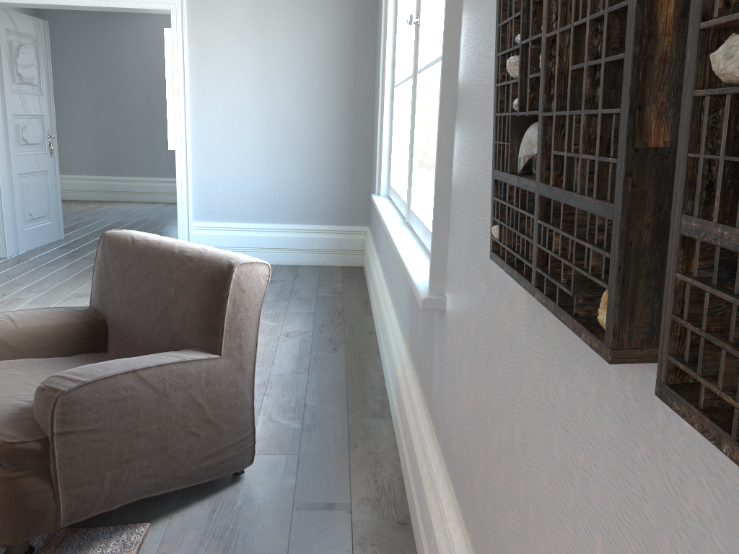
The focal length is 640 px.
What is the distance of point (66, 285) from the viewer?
185 inches

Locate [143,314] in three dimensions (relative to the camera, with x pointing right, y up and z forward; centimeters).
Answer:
(-79, -14, 223)

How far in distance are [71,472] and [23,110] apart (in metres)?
4.99

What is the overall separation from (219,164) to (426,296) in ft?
13.4

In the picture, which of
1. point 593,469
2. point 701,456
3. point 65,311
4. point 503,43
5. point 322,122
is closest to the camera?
point 701,456

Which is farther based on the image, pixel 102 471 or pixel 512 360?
pixel 102 471

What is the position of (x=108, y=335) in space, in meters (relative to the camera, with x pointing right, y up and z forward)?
(-0.98, -0.23, 2.40)

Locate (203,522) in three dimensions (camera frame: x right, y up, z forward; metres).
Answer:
(-0.52, -0.78, 2.00)

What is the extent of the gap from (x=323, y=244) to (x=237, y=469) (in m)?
3.54

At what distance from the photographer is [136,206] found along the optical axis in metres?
8.89

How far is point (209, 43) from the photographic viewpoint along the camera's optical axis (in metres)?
5.22

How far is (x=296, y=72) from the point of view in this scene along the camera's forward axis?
5307mm

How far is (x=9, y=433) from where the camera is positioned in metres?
1.62

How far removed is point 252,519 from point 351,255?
3.74 metres

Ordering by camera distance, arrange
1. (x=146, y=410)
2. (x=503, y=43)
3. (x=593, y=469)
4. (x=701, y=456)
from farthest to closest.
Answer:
(x=146, y=410)
(x=503, y=43)
(x=593, y=469)
(x=701, y=456)

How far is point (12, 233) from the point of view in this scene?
5594 mm

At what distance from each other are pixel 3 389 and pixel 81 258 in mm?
4028

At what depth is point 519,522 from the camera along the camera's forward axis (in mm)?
1028

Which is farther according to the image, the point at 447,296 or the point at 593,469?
the point at 447,296

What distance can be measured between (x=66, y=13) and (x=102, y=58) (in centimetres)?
74

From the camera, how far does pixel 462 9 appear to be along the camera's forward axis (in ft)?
5.25

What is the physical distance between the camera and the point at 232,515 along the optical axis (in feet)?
6.69

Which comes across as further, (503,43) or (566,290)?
(503,43)
